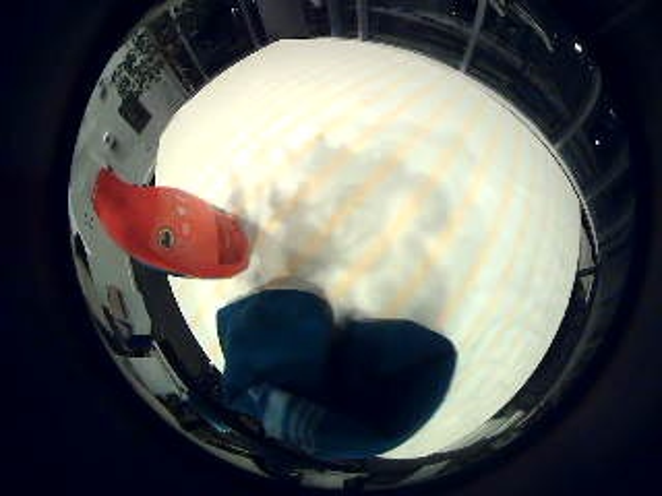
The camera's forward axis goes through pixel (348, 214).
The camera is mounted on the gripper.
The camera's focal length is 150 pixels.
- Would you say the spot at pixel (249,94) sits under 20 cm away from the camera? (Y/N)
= N
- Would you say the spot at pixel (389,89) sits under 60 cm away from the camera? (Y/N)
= Y
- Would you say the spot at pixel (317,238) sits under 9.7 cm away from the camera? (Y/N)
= N
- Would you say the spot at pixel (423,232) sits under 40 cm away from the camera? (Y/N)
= Y
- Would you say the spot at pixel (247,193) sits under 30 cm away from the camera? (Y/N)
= Y
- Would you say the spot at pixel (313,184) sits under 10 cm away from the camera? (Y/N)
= N
